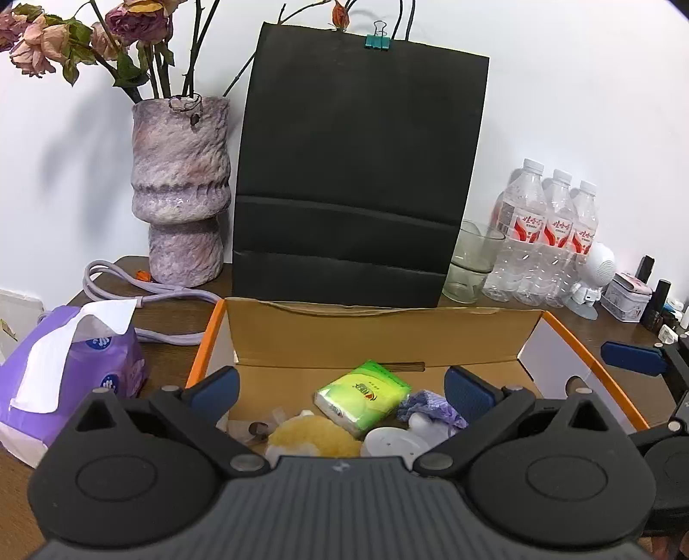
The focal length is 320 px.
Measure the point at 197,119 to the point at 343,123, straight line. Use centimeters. 15.5
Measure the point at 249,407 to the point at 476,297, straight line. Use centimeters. 35.4
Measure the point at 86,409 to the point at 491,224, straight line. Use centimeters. 51.8
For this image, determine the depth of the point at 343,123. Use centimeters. 29.9
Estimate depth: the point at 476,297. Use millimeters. 449
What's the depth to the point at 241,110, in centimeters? 36.6
